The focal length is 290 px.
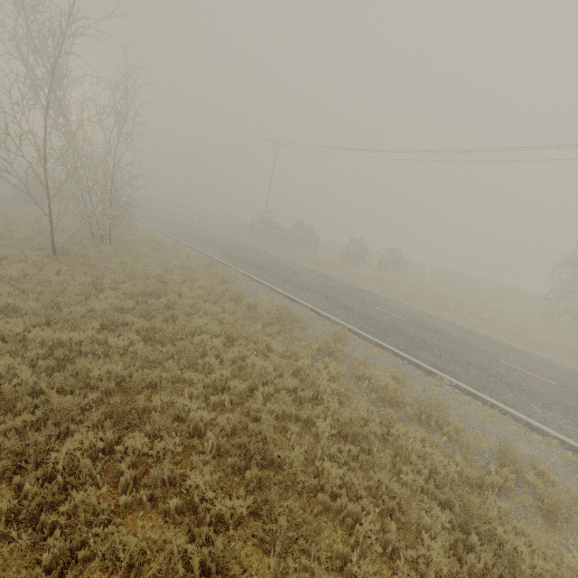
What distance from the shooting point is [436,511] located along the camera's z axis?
16.0ft

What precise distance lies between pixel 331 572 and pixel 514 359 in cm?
1169

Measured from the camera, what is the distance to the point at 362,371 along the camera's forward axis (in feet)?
28.4

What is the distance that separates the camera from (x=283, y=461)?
5.39 metres

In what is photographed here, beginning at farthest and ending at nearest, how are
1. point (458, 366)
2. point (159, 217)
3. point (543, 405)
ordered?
point (159, 217) → point (458, 366) → point (543, 405)

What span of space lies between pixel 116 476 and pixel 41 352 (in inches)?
163

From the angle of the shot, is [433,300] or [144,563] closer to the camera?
[144,563]

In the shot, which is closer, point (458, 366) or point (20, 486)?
point (20, 486)

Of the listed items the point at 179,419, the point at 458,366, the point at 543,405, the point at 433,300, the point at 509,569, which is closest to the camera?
the point at 509,569

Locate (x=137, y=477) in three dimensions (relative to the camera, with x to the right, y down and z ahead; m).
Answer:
(-2.49, 3.11, 4.77)

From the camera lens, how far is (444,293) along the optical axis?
23.4m

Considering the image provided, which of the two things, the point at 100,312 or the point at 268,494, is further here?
the point at 100,312

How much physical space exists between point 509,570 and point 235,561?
400 cm

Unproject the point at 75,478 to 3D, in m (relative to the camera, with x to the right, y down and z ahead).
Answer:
(-3.39, 3.00, 4.58)

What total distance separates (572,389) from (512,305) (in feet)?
50.6

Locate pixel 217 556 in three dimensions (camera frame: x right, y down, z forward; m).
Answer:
(-0.94, 3.49, 3.77)

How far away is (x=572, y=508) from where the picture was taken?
203 inches

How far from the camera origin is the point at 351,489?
536 centimetres

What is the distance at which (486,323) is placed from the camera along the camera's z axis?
16953 mm

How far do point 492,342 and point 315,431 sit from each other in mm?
11536
